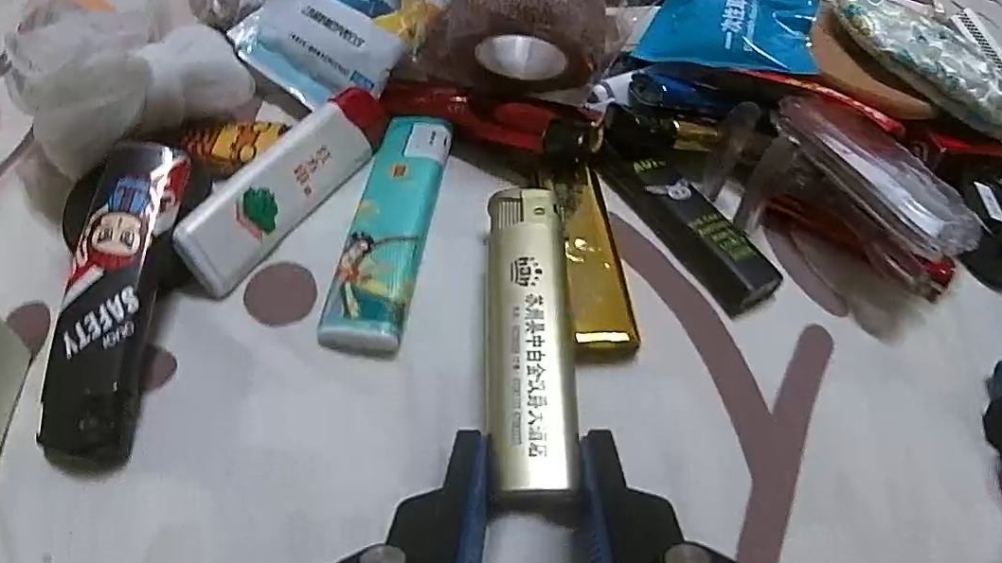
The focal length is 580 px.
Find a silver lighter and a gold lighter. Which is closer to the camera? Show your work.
Silver lighter: at (528, 336), depth ~ 13.0 cm
Gold lighter: at (599, 270), depth ~ 15.1 cm
Compare the depths: 13.0 < 15.1
Answer: silver lighter
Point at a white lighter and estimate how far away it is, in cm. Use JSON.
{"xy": [280, 203], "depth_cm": 14.9}
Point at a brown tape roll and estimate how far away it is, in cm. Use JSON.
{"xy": [527, 33], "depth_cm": 15.1}
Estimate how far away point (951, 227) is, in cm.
14.1
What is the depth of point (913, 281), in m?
0.145
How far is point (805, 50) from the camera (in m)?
0.179
